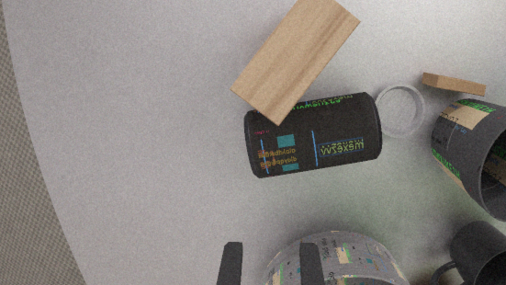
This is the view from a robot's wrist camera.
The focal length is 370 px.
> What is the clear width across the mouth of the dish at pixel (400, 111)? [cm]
5.1
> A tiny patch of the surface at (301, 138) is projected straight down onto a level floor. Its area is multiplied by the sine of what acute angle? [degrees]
77
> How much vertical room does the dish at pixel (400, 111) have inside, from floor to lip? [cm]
1.0
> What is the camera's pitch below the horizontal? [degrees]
74
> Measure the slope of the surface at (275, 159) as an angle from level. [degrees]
15
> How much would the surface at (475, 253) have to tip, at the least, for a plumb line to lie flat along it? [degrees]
1
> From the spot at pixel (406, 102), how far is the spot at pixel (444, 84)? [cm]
5.2
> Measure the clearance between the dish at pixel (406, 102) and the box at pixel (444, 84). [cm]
1.1
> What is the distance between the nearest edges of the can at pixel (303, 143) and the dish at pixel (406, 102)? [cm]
0.6
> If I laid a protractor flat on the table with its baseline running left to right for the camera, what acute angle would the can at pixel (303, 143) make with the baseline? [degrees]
11
